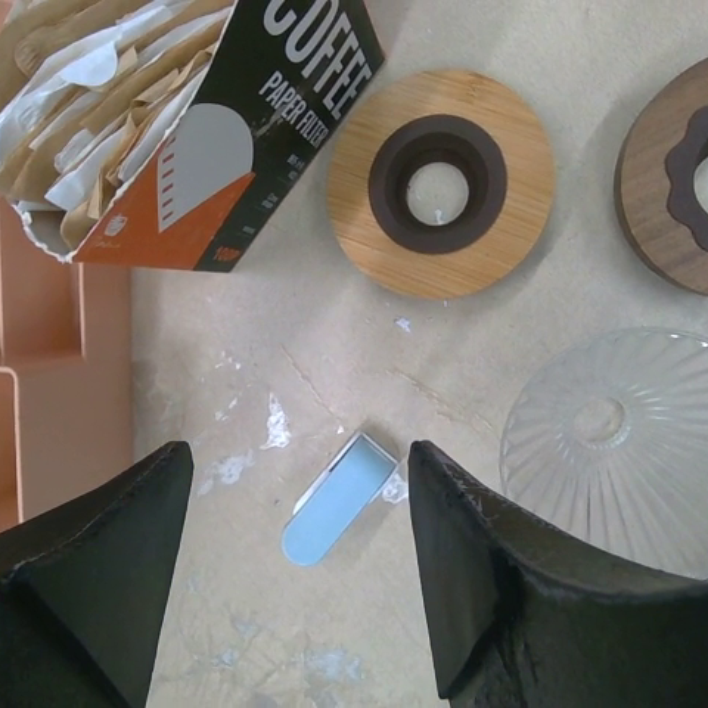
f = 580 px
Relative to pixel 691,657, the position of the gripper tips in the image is higher.
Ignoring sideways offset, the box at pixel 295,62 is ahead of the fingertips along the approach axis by 0.137 metres.
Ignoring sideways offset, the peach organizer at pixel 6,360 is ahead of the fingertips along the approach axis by 0.088 metres.
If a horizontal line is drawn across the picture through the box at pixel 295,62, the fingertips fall below it.
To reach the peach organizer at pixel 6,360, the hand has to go left.
